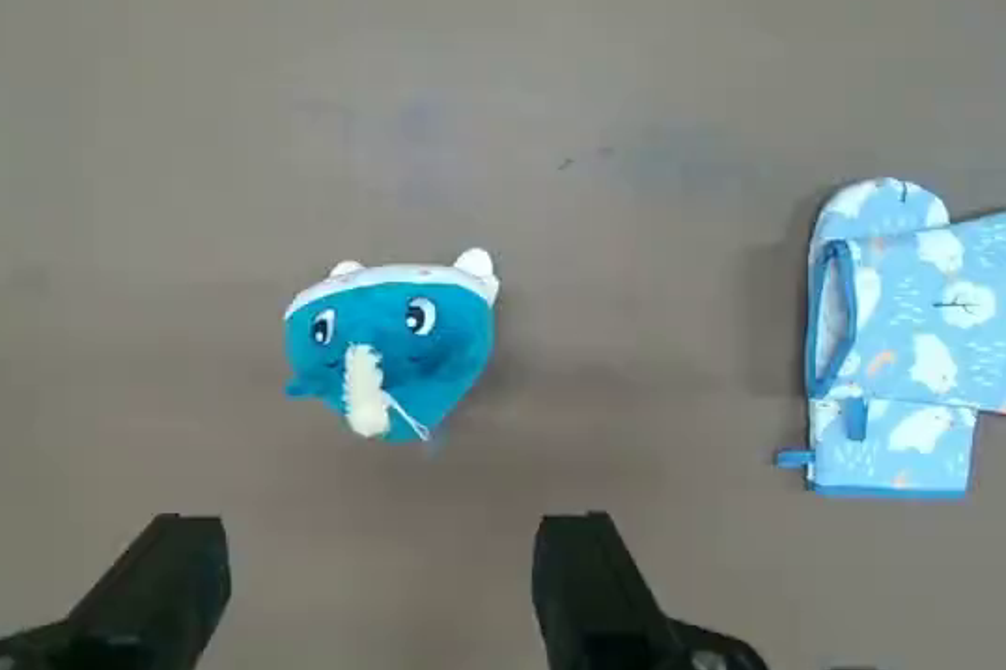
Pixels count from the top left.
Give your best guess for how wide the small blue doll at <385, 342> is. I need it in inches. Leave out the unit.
5.2

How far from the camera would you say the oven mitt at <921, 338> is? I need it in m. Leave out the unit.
0.560

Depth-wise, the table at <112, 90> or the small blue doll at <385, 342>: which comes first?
small blue doll

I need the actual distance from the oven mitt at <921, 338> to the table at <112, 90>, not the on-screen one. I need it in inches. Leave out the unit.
26.9

